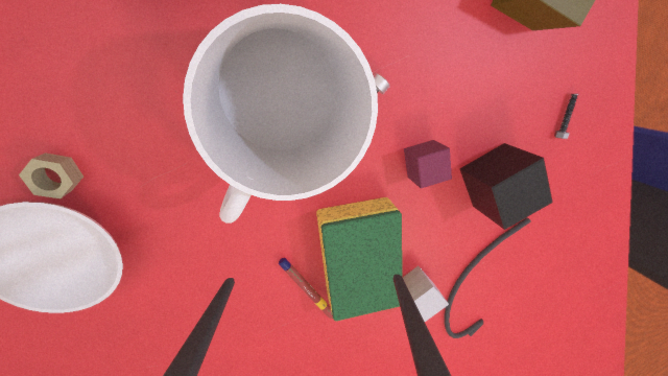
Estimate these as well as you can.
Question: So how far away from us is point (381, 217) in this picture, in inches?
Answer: Maybe 9.5 in.

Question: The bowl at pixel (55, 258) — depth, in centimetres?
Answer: The camera is 23.2 cm from the bowl at pixel (55, 258).

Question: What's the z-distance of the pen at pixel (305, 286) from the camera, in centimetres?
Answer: Around 28.4 cm.

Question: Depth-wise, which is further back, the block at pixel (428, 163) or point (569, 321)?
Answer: That's point (569, 321).

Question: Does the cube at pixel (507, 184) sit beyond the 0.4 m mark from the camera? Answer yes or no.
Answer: No

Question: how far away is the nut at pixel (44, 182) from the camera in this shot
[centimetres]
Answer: Around 20.8 cm.

